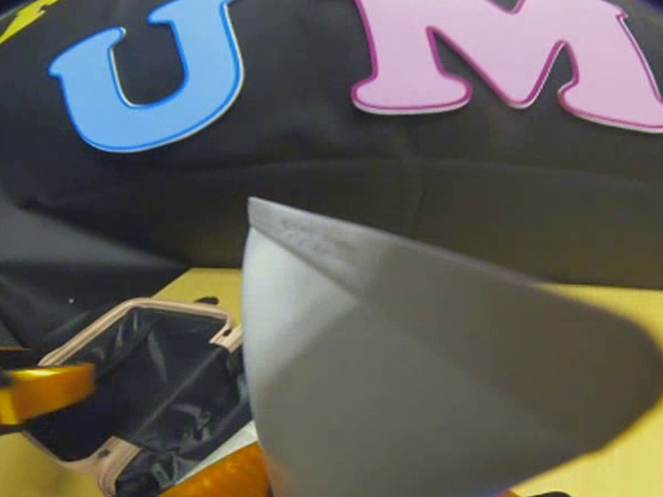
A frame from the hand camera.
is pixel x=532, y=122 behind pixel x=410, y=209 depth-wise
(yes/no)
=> No
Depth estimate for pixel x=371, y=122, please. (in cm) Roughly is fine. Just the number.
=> 37
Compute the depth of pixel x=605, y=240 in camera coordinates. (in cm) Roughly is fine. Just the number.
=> 35
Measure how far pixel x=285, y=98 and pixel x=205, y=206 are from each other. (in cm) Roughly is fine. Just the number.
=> 24
